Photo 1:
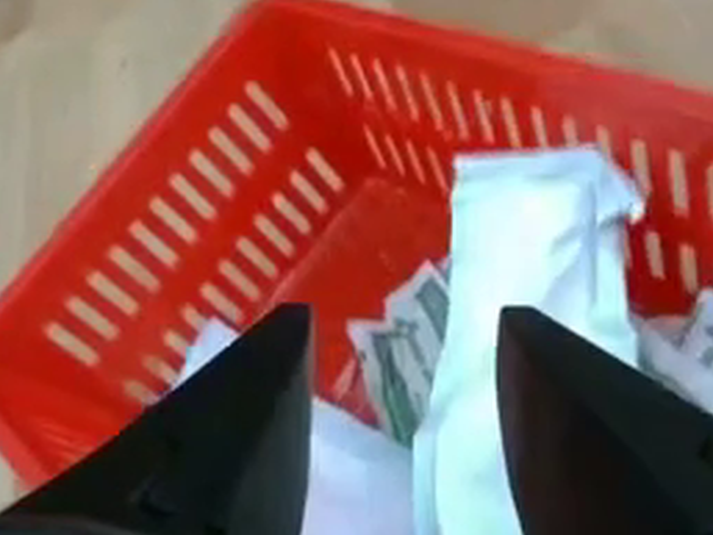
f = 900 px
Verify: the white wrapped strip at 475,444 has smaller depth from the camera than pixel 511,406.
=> No.
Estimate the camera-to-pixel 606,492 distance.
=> 3.0 inches.
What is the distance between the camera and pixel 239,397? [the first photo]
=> 3.1 inches.
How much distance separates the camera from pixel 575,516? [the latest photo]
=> 3.3 inches.
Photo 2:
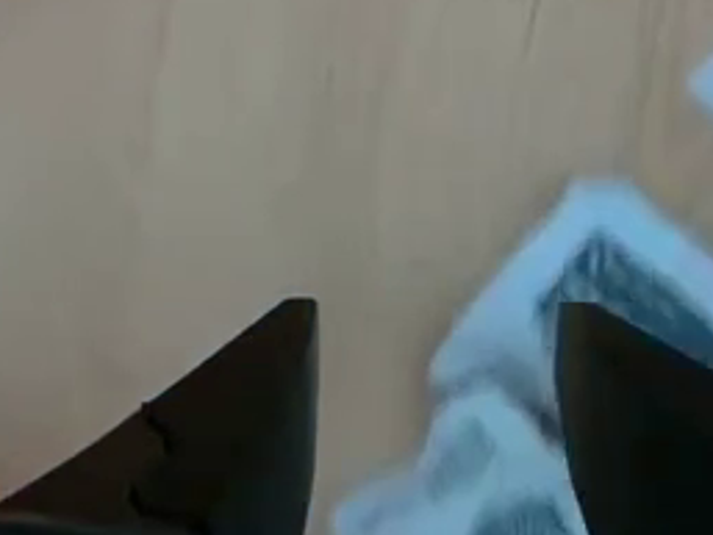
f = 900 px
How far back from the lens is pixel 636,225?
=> 7.4 inches.
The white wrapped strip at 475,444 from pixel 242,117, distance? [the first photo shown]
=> 4.0 inches.
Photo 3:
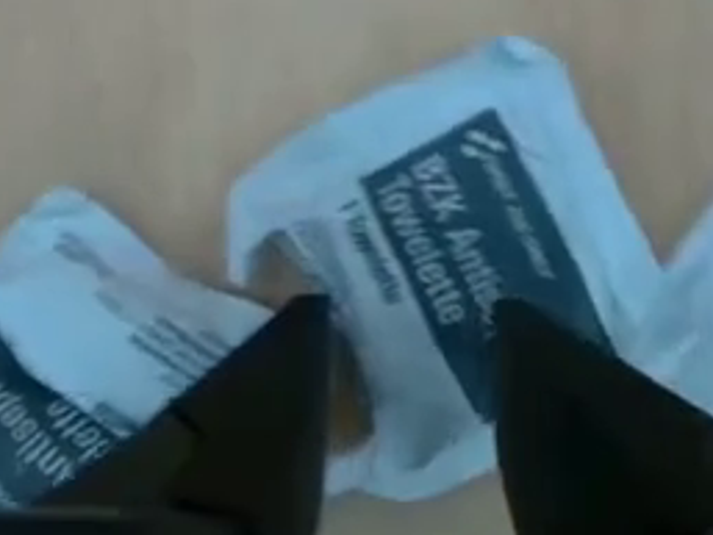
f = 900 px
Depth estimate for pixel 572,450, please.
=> 3.1 inches.
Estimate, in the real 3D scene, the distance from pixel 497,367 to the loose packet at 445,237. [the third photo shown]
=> 0.8 inches.
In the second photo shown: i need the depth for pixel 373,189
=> 7.7 inches.
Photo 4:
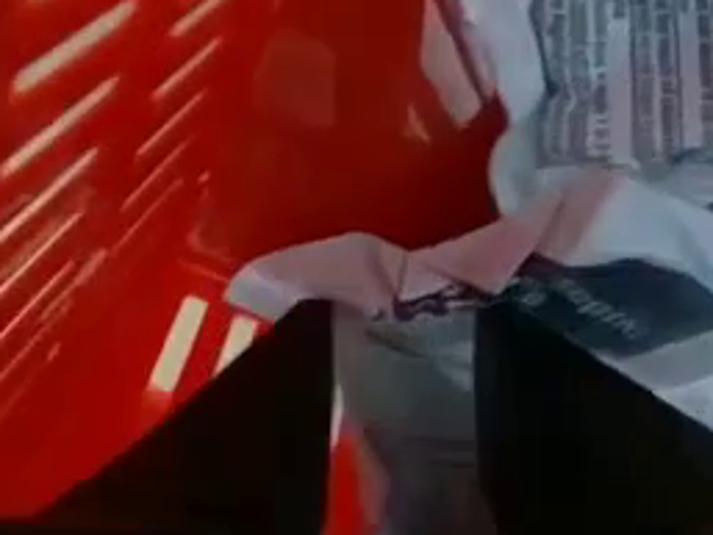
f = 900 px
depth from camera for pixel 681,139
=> 3.8 inches.
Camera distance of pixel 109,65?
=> 4.4 inches.
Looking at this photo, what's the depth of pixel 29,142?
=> 4.8 inches.
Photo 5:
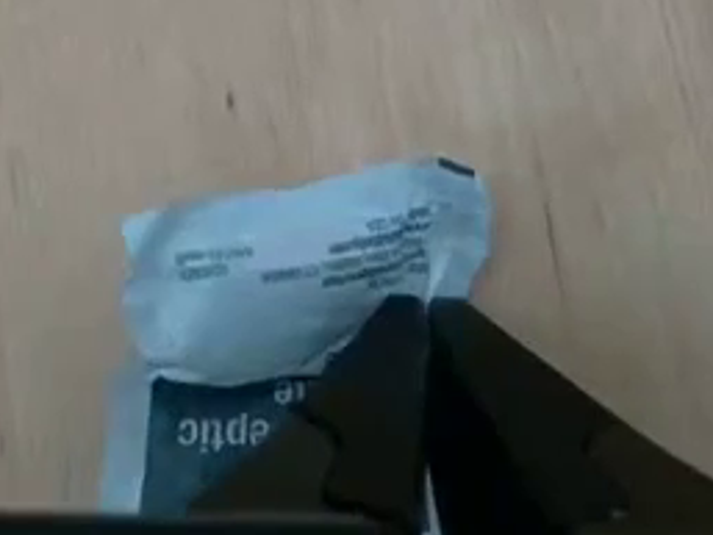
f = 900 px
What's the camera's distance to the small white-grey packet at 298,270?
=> 4.5 inches.
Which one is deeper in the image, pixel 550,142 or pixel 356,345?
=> Pixel 550,142.
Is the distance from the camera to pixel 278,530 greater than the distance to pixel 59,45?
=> No.
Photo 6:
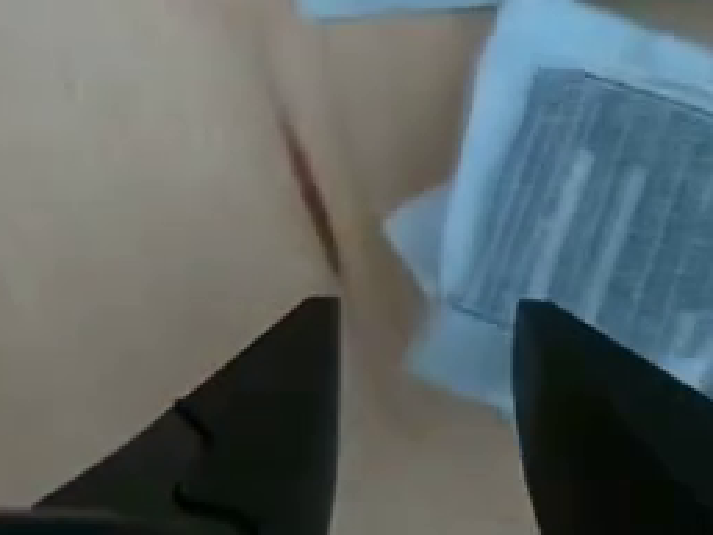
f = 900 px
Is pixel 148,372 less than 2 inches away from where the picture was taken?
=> No.
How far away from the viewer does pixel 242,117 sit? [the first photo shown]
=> 8.7 inches.
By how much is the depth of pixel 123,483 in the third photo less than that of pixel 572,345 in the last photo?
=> 1.2 inches.
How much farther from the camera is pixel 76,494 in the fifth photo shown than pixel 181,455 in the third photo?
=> 2.3 inches.
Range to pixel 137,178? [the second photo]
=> 8.0 inches.
